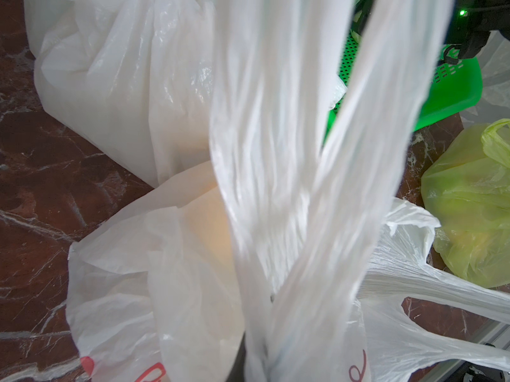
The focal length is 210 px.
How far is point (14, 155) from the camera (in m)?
0.21
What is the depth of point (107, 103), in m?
0.17
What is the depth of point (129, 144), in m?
0.19
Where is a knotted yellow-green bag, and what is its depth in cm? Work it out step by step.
Position in the image: (498, 187)
Edges: (498, 120), (498, 285)
Span in the image = 285 - 120 = 165 px
True span ≈ 25.7 cm
Distance = focal length * true span / span in the image = 210 * 25.7 / 165 = 32.7 cm
